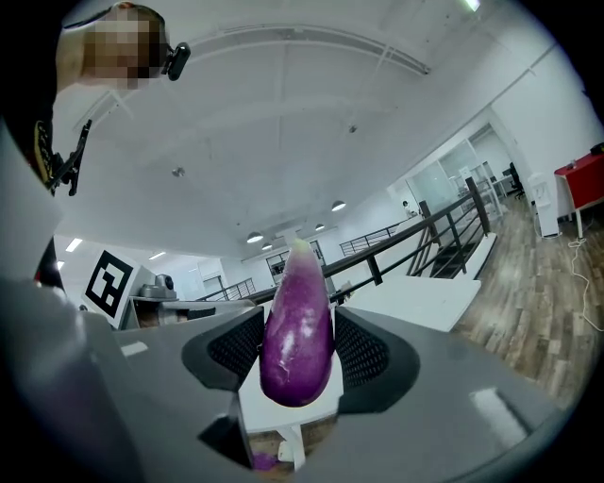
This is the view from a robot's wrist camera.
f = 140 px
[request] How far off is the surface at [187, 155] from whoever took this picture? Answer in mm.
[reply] 2077 mm.
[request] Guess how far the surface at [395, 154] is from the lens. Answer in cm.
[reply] The camera is 330.5 cm from the surface at [395, 154].
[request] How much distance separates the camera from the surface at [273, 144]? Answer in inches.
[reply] Around 112.6 in.
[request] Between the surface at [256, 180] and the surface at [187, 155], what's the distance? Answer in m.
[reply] I get 1.978 m.
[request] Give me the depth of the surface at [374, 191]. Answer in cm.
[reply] Approximately 499.3 cm.
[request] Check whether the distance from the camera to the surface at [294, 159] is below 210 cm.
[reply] Nope
